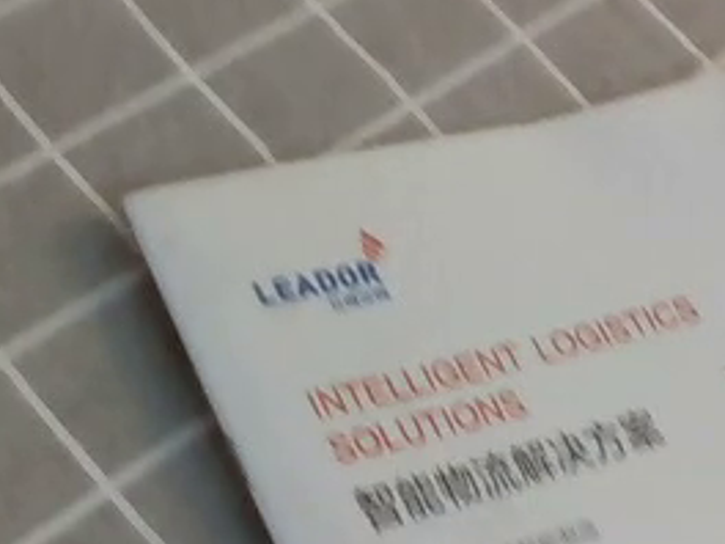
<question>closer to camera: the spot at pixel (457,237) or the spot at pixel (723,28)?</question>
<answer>the spot at pixel (457,237)</answer>
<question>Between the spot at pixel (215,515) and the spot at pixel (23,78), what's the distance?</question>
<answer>13.0 cm</answer>
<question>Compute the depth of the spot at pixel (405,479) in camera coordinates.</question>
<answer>39.7 cm</answer>
